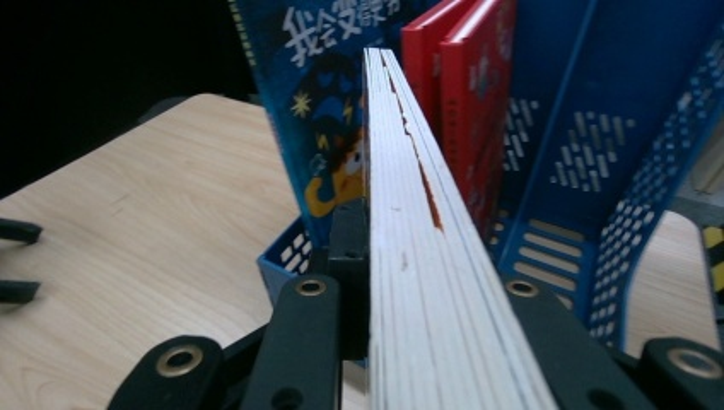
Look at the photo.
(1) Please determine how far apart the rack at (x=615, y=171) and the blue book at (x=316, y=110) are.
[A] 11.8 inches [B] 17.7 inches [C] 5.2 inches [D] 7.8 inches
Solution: [A] 11.8 inches
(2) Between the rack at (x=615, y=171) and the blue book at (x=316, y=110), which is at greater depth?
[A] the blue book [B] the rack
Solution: [B] the rack
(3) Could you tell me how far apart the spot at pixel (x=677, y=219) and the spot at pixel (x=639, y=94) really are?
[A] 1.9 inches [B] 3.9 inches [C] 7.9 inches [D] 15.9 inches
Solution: [C] 7.9 inches
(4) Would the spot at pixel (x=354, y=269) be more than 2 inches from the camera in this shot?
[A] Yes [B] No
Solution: [A] Yes
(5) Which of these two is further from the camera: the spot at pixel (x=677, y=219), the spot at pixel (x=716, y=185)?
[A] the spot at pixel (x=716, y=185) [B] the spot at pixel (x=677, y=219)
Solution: [A] the spot at pixel (x=716, y=185)
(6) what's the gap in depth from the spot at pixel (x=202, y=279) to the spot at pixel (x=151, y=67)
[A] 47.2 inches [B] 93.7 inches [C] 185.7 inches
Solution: [A] 47.2 inches
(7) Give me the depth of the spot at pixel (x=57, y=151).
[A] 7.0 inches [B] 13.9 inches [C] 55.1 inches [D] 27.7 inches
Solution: [C] 55.1 inches
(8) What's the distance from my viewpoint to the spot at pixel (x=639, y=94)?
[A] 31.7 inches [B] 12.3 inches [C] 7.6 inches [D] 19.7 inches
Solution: [B] 12.3 inches
